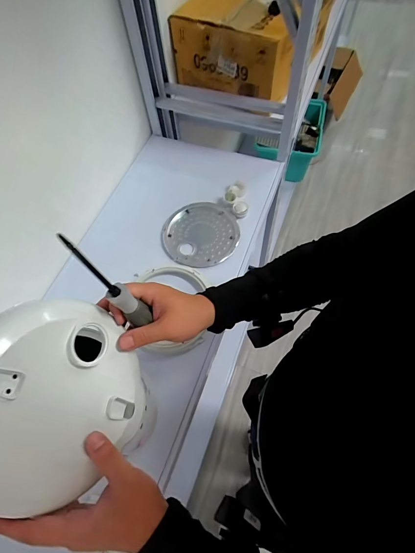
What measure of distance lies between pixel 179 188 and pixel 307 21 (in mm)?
484

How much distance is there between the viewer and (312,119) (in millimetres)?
2007

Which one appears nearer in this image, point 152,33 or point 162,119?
point 152,33

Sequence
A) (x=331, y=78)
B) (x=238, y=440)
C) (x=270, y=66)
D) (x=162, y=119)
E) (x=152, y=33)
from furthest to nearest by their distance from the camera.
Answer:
(x=331, y=78) > (x=238, y=440) > (x=162, y=119) > (x=270, y=66) > (x=152, y=33)

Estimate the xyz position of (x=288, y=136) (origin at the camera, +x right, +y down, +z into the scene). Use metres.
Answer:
(0.233, -0.406, 0.913)

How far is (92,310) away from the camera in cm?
36.0

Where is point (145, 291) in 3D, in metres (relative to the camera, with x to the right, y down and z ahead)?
(-0.076, 0.019, 0.386)

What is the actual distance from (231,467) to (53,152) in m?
1.38

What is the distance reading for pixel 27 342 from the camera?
11.71 inches

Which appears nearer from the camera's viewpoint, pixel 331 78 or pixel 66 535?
pixel 66 535

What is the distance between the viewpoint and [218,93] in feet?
2.97

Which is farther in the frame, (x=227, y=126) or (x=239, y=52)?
(x=227, y=126)

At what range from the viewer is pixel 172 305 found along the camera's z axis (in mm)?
385

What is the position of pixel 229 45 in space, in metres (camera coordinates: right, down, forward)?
(0.060, -0.619, 0.844)

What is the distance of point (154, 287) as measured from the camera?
39.6 centimetres

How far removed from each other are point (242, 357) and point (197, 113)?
1191 millimetres

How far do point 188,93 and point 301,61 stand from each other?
13.31 inches

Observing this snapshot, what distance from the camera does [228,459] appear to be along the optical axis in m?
1.39

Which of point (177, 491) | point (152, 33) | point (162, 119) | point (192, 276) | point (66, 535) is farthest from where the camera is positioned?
point (177, 491)

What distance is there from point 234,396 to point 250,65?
134.7cm

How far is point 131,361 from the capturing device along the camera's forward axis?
1.267 ft

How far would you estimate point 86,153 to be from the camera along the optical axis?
90.6 centimetres

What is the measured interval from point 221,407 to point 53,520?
1.28 meters
